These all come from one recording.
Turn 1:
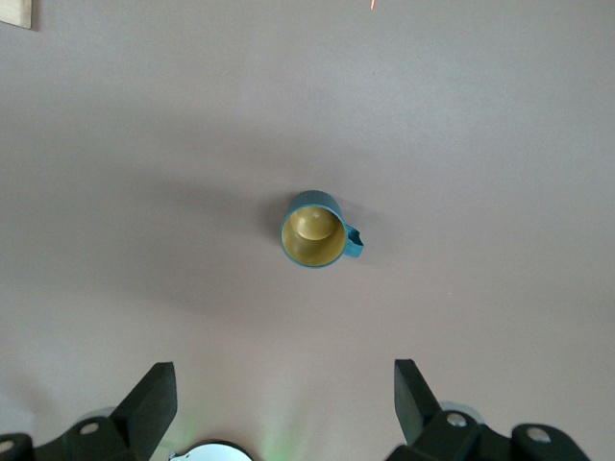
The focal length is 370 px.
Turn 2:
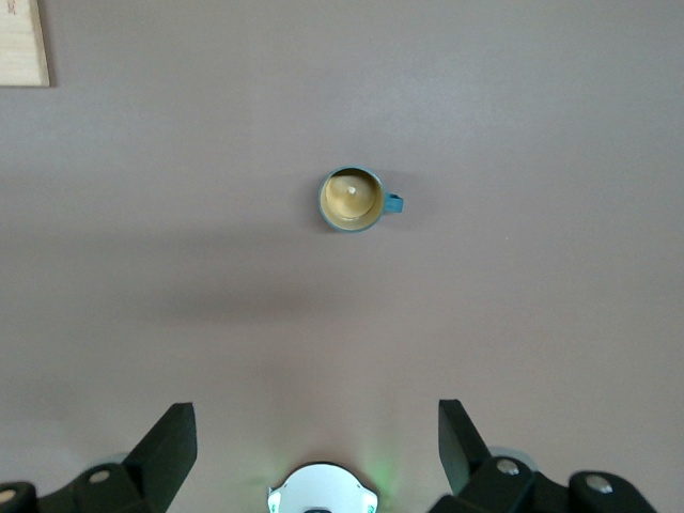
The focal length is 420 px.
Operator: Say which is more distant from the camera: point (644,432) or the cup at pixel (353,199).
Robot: point (644,432)
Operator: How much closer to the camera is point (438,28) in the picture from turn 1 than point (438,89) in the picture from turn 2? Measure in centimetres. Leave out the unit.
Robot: 10.4
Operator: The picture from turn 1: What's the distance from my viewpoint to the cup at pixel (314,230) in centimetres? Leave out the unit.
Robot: 53.5
